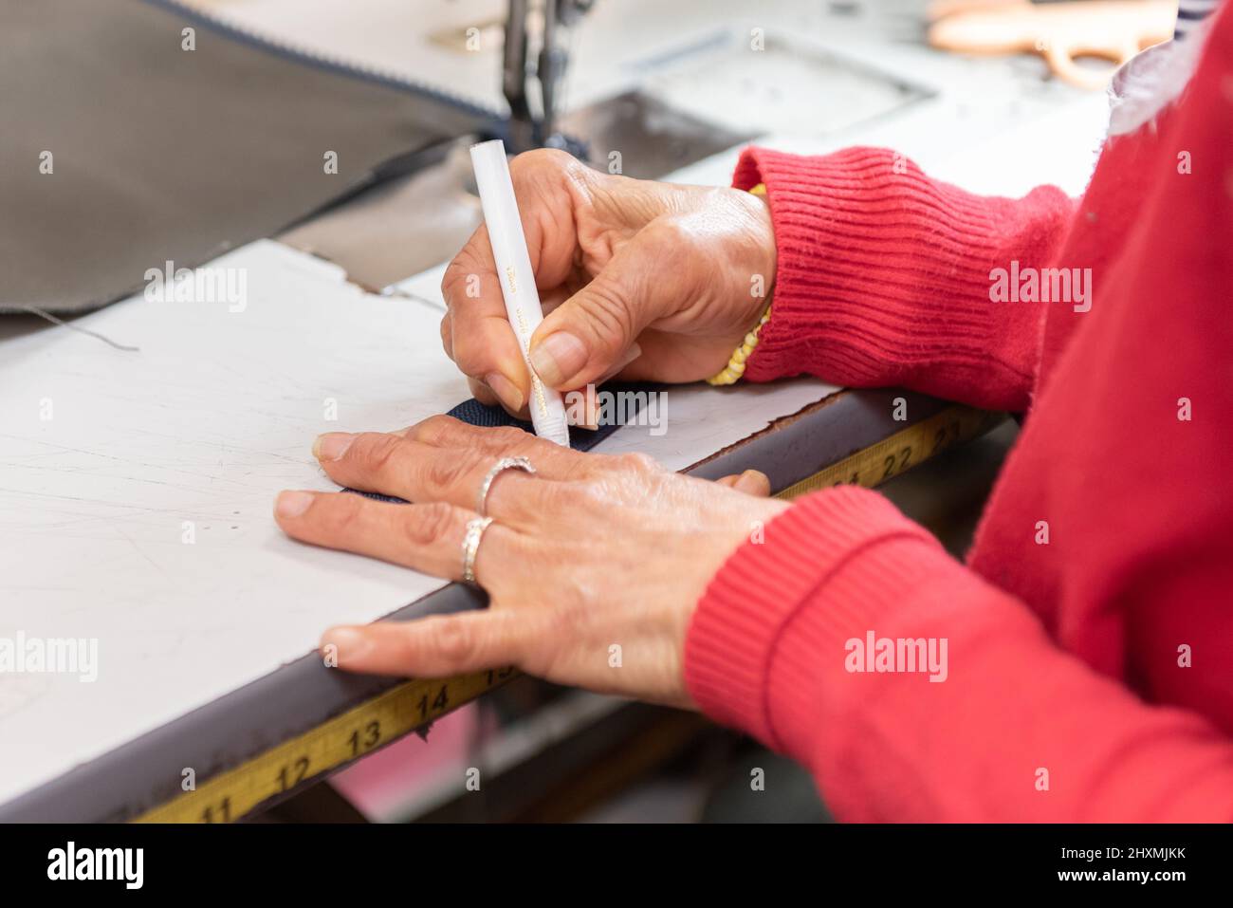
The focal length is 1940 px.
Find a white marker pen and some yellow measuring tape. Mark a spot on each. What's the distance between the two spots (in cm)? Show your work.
White marker pen: pixel (516, 276), depth ≈ 66.2 cm
Yellow measuring tape: pixel (463, 690), depth ≈ 61.2 cm
Offset across the image ≈ 13.6 cm
Depth offset = 66.2 - 61.2 = 5.0 cm
Straight-line distance = sqrt(offset across the image^2 + depth offset^2) = sqrt(13.6^2 + 5.0^2) = 14.5 cm
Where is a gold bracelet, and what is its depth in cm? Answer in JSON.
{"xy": [748, 341], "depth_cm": 69.9}
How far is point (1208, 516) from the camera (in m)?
0.54
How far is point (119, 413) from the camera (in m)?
0.68
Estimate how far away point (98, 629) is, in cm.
57.8
